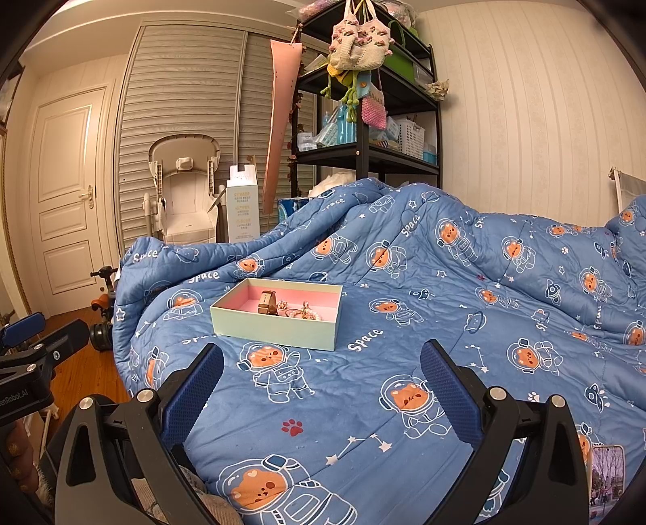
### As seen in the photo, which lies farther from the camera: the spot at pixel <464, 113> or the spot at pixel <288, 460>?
spot at pixel <464, 113>

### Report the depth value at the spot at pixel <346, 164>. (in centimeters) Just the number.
119.1

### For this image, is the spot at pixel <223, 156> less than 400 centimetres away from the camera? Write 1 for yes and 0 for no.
1

